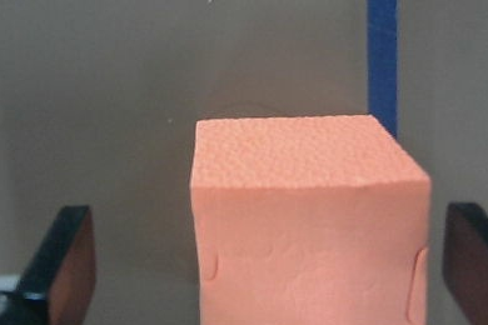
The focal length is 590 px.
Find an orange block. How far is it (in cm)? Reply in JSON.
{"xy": [310, 205], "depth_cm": 14.0}
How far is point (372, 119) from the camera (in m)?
0.191
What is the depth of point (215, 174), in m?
0.147
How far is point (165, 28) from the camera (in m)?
0.190
